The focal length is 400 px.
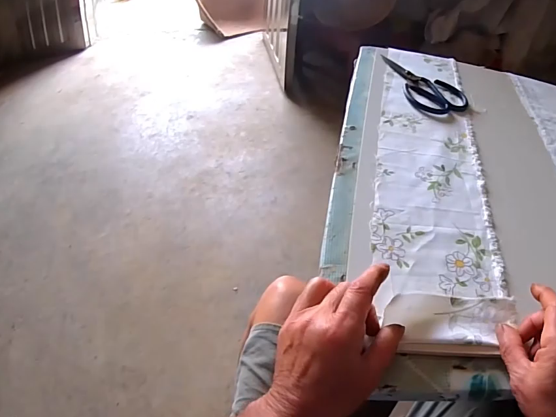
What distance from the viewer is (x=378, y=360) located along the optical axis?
0.994 ft

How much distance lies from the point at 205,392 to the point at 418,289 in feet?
2.51

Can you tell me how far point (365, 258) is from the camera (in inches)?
15.58

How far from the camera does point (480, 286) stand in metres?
0.36

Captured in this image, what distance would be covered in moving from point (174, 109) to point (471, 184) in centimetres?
149.7

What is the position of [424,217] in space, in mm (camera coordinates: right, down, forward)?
(163, 9, 428)

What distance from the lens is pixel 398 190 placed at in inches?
18.02

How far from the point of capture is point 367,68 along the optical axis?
26.58 inches

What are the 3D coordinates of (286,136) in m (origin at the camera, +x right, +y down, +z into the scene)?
(0.022, -0.275, 1.560)

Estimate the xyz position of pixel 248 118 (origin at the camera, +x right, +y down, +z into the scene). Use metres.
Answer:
(-0.139, -0.370, 1.663)

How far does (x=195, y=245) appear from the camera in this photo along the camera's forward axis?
123.7 cm

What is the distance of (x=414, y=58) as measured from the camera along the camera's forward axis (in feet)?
2.26

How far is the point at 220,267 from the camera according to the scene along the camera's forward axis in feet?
3.83

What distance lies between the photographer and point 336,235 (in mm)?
429
